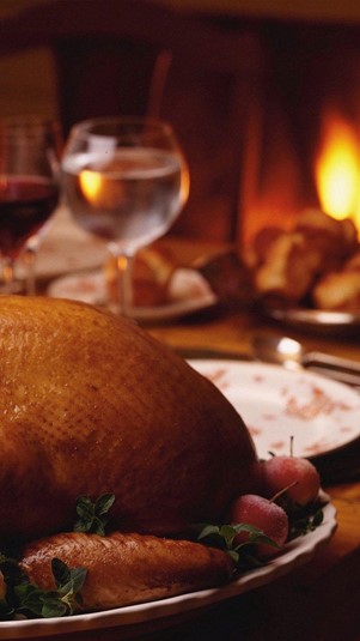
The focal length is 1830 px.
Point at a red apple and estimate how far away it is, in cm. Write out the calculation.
Position in the image: (260, 520)
Edges: (238, 497), (281, 546)
Span in the image = √((281 - 238)² + (546 - 497)²) = 65 px
Physical span ≈ 3.8 cm
Depth = focal length × physical span / span in the image = 1830 × 3.8 / 65 = 107.0 cm
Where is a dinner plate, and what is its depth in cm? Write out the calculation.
Position in the image: (176, 307)
Edges: (48, 289), (217, 300)
Span in the image = √((217 - 48)² + (300 - 289)²) = 169 px
Physical span ≈ 16.4 cm
Depth = focal length × physical span / span in the image = 1830 × 16.4 / 169 = 177.6 cm
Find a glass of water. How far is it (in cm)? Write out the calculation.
Position in the image: (124, 187)
Edges: (120, 118), (129, 309)
Span in the image = √((129 - 120)² + (309 - 118)²) = 191 px
Physical span ≈ 16.7 cm
Depth = focal length × physical span / span in the image = 1830 × 16.7 / 191 = 160.0 cm
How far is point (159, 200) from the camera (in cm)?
159.1
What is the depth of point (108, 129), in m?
1.588
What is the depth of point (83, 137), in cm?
157.6
